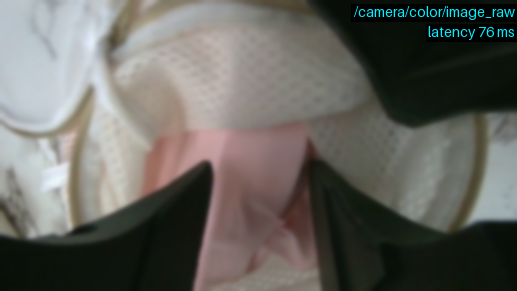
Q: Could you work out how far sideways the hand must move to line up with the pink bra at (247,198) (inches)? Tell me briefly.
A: Something like 0.2 in left.
